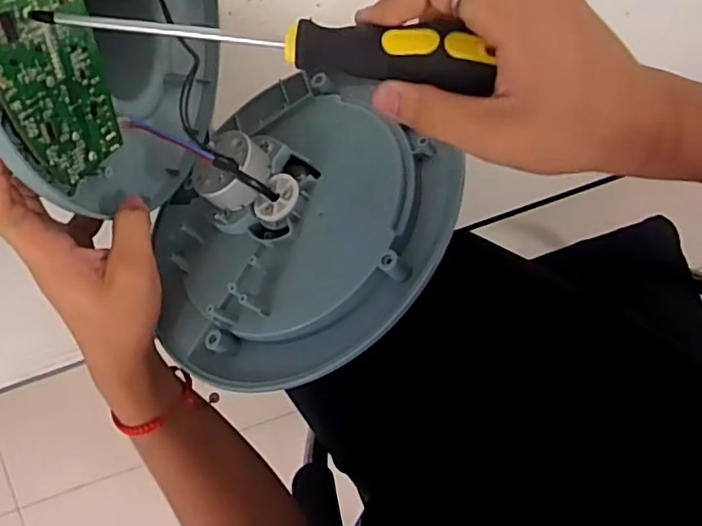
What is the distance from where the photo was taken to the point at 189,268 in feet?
1.339

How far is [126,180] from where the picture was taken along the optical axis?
1.331 ft

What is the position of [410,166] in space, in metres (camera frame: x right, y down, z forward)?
(0.036, -0.058, 0.361)

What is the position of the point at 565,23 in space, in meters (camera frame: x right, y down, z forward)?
(0.086, -0.097, 0.240)

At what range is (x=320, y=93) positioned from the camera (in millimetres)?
418

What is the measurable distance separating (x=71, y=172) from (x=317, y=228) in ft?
0.467

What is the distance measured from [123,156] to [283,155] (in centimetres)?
11.0

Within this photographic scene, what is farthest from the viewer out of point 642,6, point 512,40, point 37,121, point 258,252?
point 642,6

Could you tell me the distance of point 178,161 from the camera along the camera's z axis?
0.444 metres

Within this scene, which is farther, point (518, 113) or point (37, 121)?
point (37, 121)

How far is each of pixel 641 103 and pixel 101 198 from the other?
302mm

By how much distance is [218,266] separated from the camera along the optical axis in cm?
40.4

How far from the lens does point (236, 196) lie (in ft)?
1.287

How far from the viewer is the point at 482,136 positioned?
25.9 cm

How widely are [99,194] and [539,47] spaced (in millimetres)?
268

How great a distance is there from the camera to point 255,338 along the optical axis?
36.9cm

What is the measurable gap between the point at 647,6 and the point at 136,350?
434 mm

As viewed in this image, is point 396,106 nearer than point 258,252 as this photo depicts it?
Yes

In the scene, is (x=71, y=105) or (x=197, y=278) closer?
(x=71, y=105)

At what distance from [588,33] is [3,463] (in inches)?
52.36

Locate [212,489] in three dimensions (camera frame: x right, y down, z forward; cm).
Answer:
(-9.8, 16.0, 42.2)

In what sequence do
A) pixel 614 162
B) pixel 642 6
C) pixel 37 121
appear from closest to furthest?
pixel 614 162
pixel 37 121
pixel 642 6

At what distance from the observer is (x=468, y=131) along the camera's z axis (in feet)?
0.852
